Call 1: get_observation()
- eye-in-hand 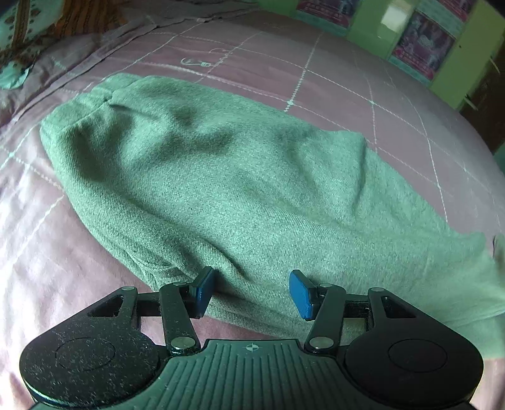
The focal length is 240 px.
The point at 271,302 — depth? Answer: The depth is 152mm.
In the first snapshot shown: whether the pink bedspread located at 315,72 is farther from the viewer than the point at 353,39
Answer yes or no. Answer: no
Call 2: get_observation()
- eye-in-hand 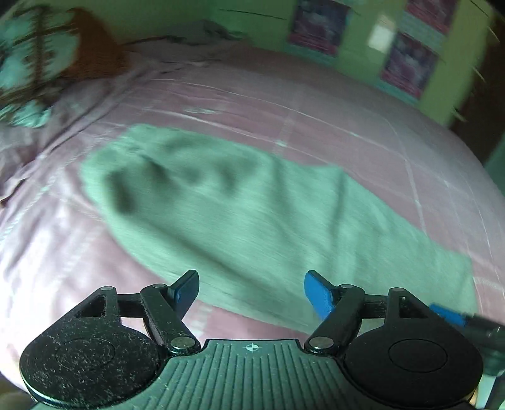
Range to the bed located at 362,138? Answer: 484mm.
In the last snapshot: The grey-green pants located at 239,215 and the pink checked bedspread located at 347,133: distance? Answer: They're about 364mm apart.
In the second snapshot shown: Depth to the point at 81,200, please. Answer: That's 247mm.
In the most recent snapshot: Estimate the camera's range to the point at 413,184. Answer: 407mm or so.
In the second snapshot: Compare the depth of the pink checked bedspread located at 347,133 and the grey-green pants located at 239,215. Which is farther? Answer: Probably the pink checked bedspread.
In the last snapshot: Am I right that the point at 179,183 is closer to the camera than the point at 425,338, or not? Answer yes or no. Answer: no
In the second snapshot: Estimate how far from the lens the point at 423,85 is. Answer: The point at 423,85 sits about 1298mm away.
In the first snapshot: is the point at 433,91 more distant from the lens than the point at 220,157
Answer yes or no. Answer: yes
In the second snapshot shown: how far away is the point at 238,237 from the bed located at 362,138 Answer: roughly 406mm
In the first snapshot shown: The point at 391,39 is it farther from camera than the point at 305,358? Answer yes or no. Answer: yes
